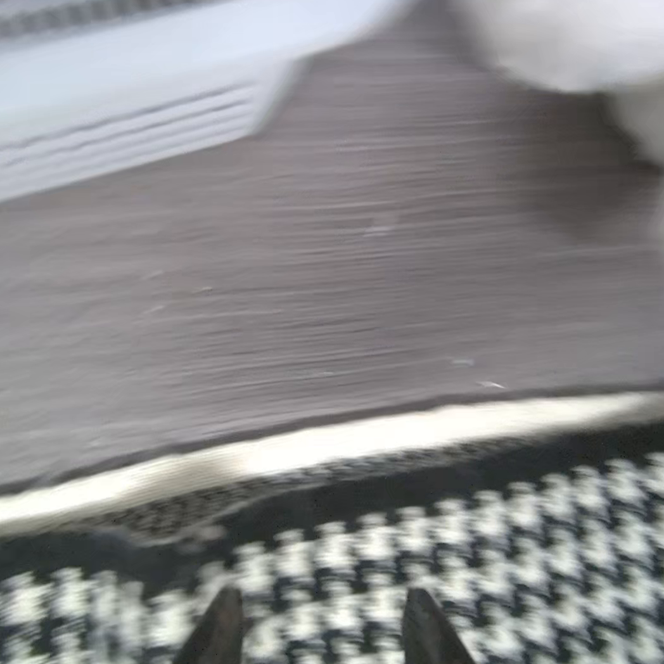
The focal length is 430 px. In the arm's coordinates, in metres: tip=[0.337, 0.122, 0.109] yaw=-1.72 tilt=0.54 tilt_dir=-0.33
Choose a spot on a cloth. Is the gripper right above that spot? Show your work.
Cloth: at (601, 575)
Going straight down, the gripper lands at: (320, 501)
Gap right in the image ≈ 0.136 m
Gap up in the image ≈ -0.035 m
Image right, in the arm's axes = (cos(yaw), sin(yaw)) = (cos(-1.72), sin(-1.72)) = (-0.149, -0.989)
Image up, in the arm's axes = (-sin(yaw), cos(yaw)) = (0.989, -0.149)
Move = gap right * image right + gap up * image up = 0.136 * (-0.149, -0.989) + (-0.035) * (0.989, -0.149) = (-0.055, -0.129) m
New position = tip + move = (0.337, 0.122) + (-0.055, -0.129) = (0.282, -0.007) m
Distance to move = sqrt((-0.055)^2 + (-0.129)^2) = 0.140 m
Lined up (within 0.02 m)? 0.140 >= 0.02, so no
